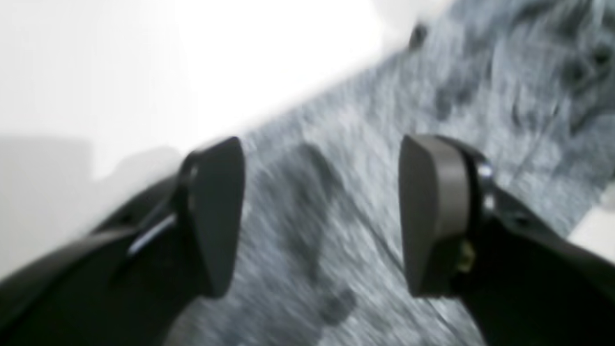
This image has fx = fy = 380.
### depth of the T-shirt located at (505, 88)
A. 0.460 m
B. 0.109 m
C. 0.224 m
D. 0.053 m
C

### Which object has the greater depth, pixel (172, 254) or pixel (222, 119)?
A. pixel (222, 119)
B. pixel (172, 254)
A

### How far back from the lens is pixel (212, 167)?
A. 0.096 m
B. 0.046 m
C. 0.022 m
A

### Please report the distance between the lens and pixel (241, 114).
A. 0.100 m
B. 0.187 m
B

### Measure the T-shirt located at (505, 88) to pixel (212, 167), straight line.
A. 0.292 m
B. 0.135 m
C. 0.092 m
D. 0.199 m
D

